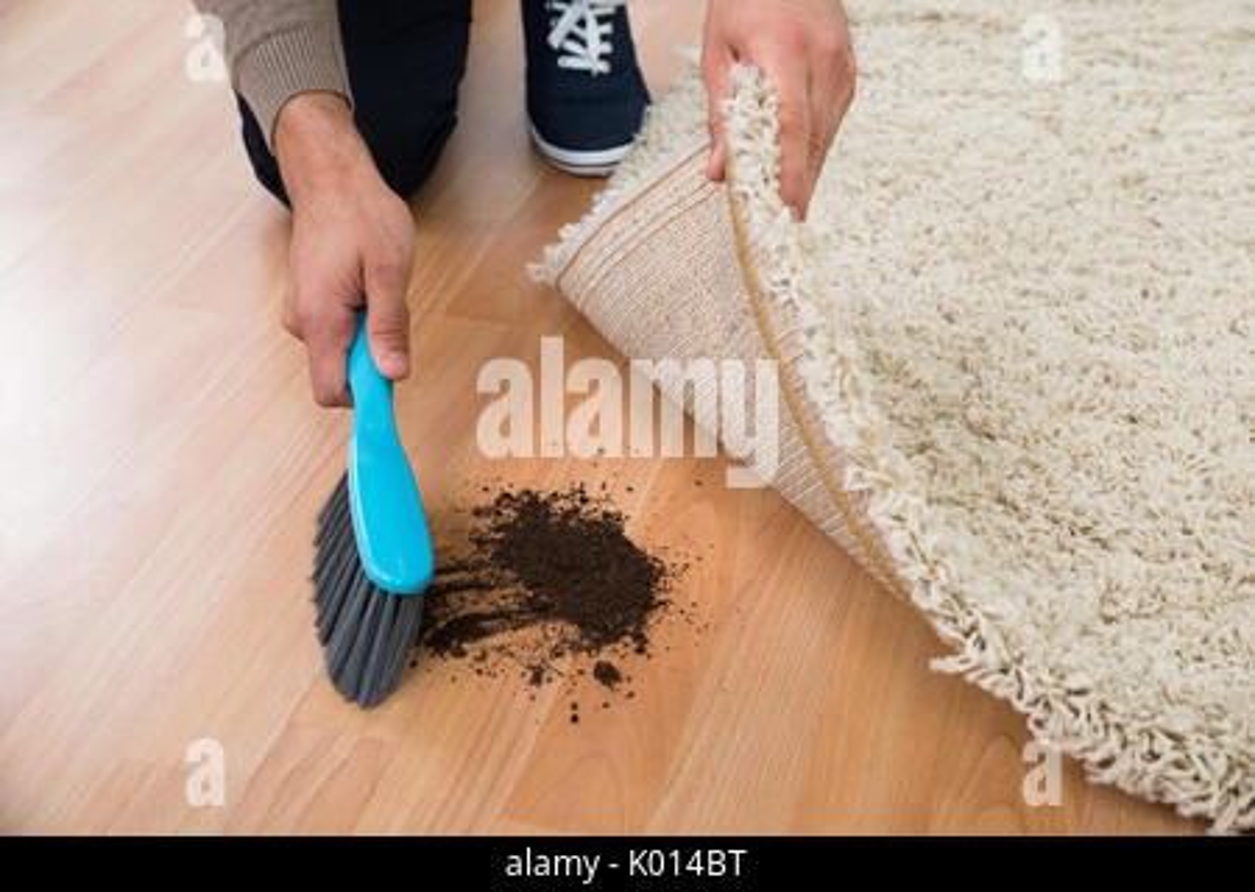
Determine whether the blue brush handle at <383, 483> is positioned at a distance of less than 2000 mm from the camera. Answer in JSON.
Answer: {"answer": true}
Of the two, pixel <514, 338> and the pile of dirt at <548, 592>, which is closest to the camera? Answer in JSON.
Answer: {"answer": "pile of dirt at <548, 592>"}
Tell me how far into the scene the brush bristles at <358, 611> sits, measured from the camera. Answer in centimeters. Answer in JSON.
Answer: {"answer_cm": 87.1}
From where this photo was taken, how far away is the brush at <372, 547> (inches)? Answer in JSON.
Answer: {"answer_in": 33.2}
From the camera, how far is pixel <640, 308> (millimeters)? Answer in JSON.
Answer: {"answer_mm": 1011}
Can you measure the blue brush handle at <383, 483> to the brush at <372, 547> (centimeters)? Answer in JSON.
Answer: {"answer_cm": 3.9}
